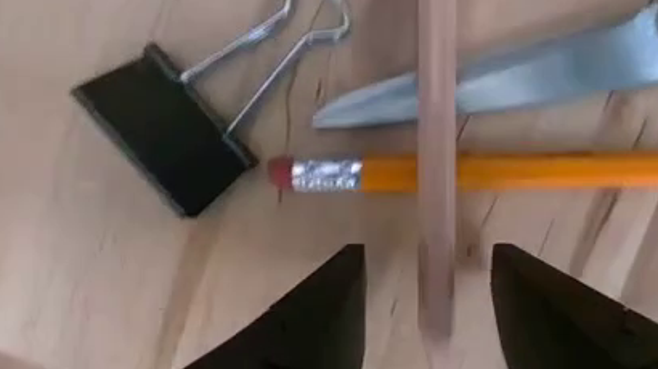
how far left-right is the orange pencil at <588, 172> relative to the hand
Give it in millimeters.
31 mm right.
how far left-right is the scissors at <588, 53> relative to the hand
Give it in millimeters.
31 mm right.
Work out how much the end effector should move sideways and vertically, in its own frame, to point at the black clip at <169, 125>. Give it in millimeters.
55 mm left, 28 mm up.
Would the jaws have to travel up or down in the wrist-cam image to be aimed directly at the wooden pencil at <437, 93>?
Up.
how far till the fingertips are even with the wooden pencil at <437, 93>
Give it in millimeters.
11 mm.
